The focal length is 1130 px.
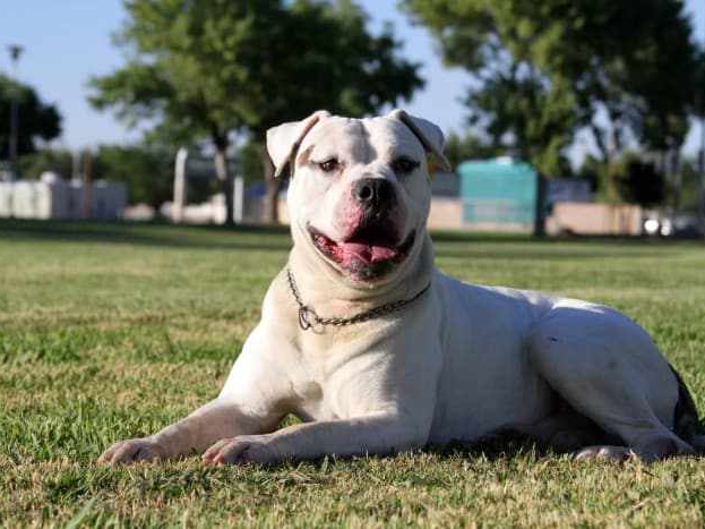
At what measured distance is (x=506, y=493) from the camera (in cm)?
372

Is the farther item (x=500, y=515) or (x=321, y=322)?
(x=321, y=322)

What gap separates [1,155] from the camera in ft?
240

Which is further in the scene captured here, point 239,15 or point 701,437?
point 239,15

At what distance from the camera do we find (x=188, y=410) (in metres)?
5.49

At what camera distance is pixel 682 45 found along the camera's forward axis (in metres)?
51.2

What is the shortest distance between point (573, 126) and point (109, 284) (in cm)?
3815

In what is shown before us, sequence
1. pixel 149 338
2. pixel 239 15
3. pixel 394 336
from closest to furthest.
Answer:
pixel 394 336, pixel 149 338, pixel 239 15

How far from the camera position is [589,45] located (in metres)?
47.8

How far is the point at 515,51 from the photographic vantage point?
47.7m

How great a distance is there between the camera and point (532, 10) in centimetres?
4671

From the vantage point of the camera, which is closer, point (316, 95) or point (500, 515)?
point (500, 515)

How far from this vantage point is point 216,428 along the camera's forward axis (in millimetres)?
4393

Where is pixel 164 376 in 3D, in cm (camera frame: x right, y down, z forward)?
(-110, 65, 659)

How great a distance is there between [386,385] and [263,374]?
20.6 inches

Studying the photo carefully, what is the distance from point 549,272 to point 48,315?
420 inches

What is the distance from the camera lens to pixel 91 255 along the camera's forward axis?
21.8 meters

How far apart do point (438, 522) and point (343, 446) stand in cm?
95

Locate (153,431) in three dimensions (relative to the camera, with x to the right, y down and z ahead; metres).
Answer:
(-0.88, 0.73, 4.95)

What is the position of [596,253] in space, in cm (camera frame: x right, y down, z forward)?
(673, -31, 3107)

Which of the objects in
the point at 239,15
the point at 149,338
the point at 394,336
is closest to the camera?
the point at 394,336

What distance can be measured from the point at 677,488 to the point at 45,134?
73652mm

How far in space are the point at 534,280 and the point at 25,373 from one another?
10.6 meters
